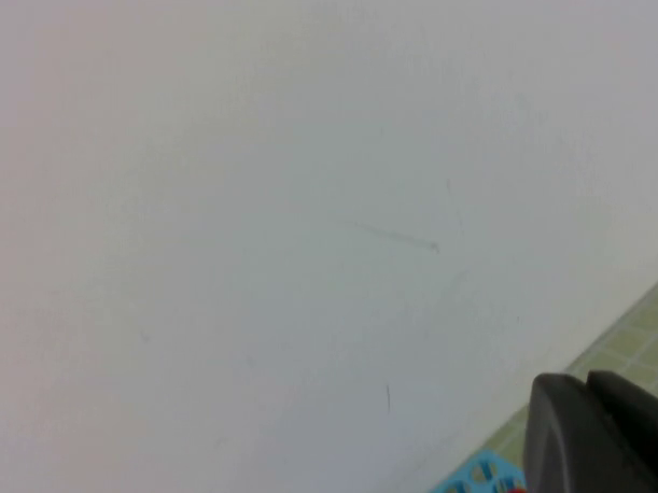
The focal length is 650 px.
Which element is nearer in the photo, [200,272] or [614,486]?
[614,486]

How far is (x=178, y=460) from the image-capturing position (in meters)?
0.514

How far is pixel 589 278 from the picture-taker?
0.737 metres

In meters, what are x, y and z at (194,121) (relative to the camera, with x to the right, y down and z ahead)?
(-0.094, -0.088, 0.463)

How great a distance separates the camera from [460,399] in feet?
2.203

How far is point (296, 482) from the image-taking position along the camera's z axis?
580 mm

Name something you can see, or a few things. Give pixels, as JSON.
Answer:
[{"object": "rack", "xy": [467, 490]}]

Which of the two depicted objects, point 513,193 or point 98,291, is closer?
point 98,291

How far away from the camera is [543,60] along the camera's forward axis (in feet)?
2.071

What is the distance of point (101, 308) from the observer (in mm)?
457

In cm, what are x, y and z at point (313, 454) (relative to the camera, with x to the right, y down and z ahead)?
(-1.3, 18.6, 58.4)

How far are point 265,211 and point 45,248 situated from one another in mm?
159

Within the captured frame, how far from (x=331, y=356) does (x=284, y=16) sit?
281mm

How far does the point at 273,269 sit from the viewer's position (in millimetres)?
523

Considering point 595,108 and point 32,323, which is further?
point 595,108

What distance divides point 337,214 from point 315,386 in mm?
152

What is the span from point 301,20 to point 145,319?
0.813 feet

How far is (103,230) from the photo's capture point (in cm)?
44.5
